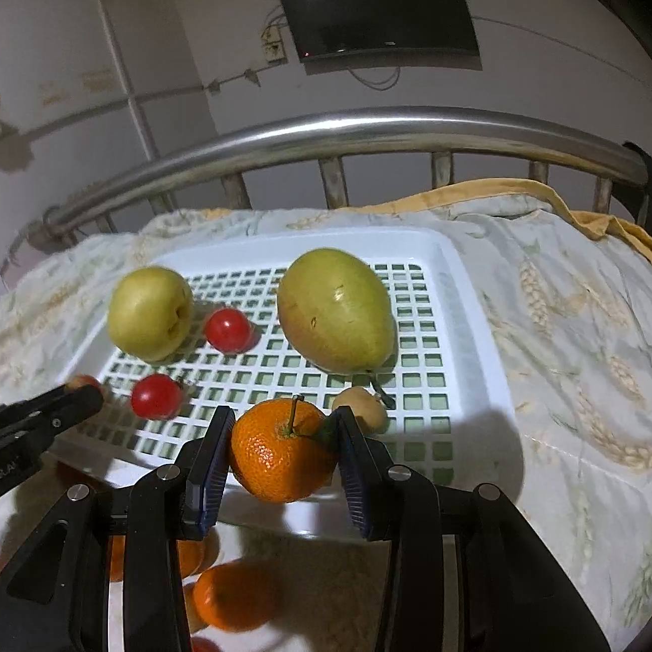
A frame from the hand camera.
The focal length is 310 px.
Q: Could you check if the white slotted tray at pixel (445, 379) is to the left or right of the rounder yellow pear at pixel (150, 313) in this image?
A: right
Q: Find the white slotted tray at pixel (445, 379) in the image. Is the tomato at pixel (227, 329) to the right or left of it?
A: left
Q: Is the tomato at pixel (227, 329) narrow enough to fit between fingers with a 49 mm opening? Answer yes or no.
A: yes
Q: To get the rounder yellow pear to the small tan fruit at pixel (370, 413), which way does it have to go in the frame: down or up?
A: down
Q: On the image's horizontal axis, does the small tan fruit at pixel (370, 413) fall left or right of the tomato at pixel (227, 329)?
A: right
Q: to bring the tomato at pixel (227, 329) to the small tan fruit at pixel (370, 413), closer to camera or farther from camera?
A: closer
